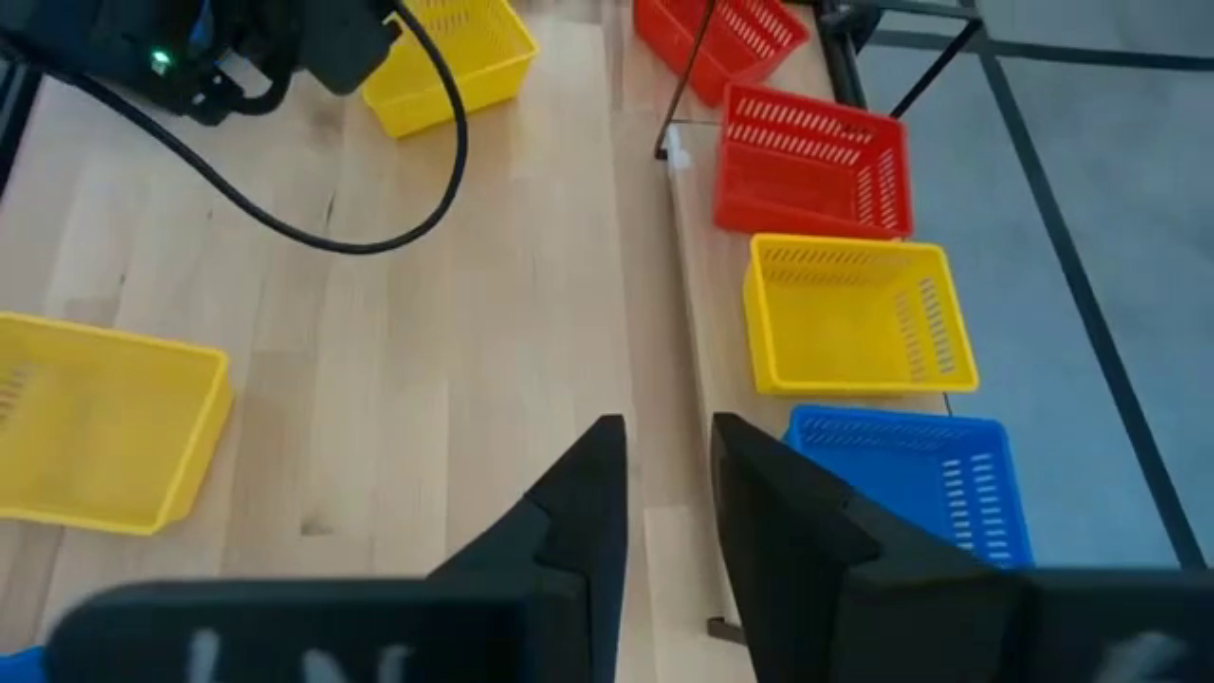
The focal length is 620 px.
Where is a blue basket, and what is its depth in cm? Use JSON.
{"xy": [924, 463], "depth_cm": 45.0}
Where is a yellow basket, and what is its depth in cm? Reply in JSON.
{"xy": [116, 397], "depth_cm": 41.9}
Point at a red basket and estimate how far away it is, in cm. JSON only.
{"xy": [810, 158], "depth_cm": 53.6}
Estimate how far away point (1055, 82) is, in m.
2.04
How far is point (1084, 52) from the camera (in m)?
2.12
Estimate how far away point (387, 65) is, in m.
0.54
